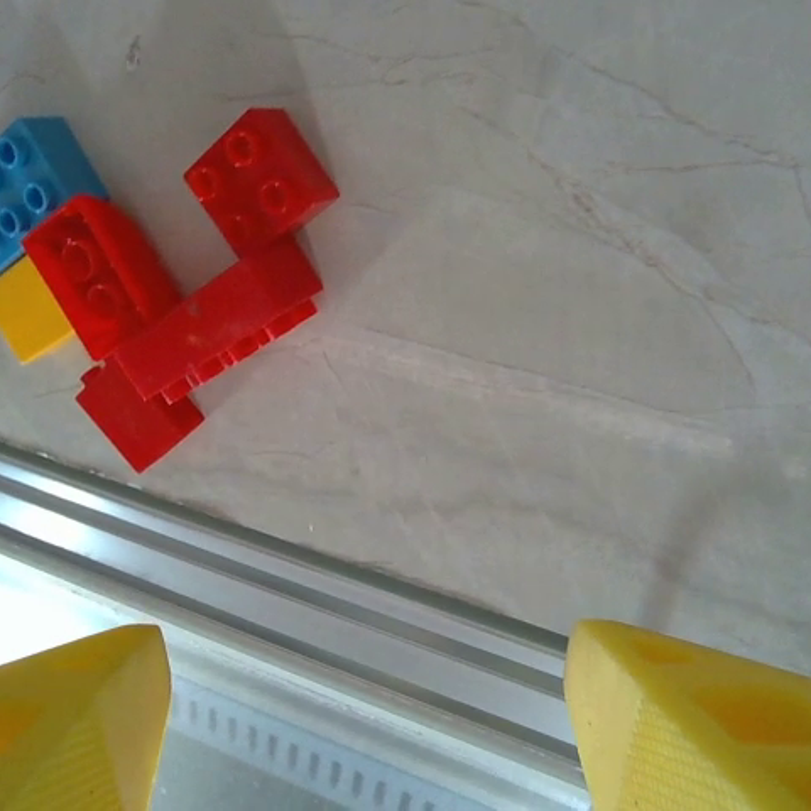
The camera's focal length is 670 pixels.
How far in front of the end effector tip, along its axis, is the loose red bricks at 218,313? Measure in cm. 12.1
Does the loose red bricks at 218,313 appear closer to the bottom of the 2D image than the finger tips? no
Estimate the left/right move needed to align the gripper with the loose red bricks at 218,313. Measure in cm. left 4.2
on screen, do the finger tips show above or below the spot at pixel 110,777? above
